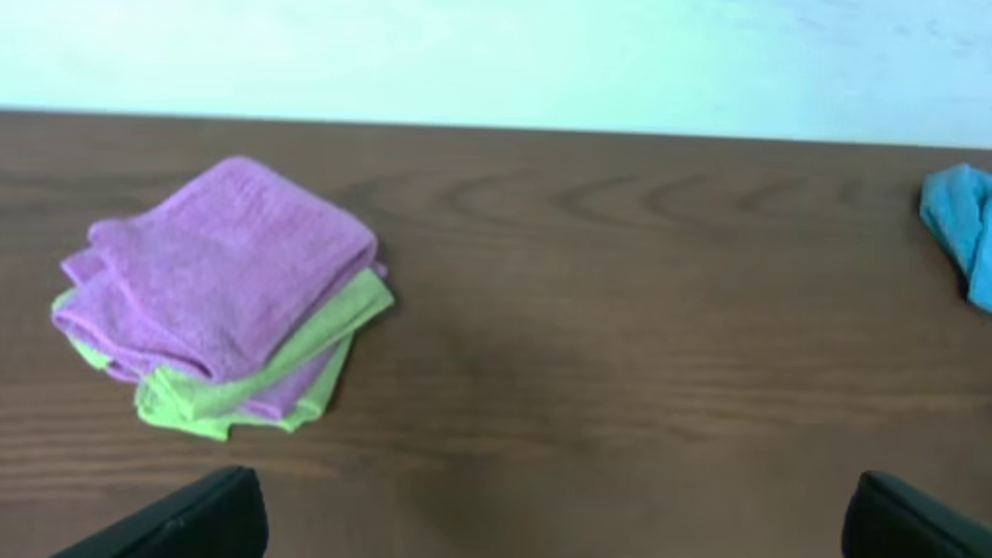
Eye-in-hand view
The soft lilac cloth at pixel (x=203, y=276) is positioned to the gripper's left.
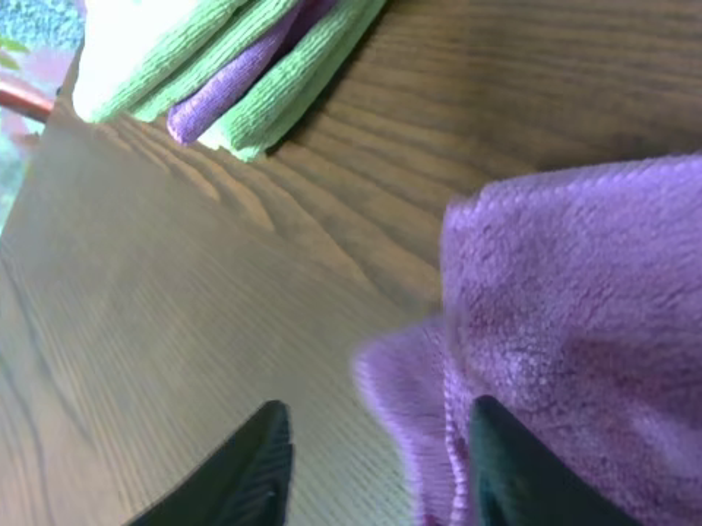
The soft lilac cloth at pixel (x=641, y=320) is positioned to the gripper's right.
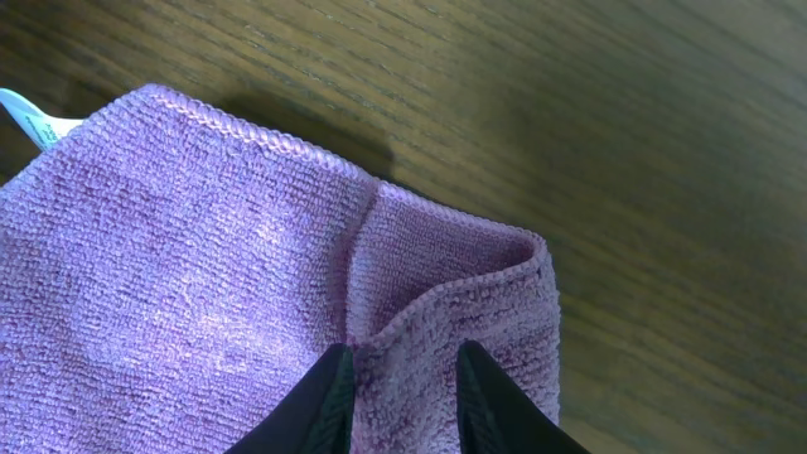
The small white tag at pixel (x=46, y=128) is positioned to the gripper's left.
